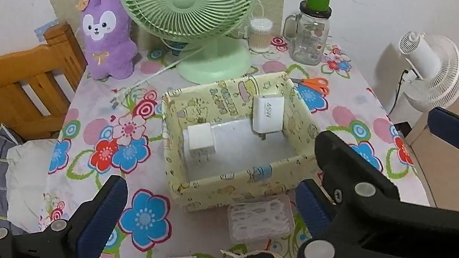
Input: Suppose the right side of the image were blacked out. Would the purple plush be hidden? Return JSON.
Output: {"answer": "no"}
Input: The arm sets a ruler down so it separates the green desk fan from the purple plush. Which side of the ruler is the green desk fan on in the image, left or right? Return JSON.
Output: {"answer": "right"}
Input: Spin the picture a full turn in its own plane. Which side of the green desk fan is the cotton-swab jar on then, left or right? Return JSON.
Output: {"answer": "right"}
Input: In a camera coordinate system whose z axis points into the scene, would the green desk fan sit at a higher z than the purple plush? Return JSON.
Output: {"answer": "no"}
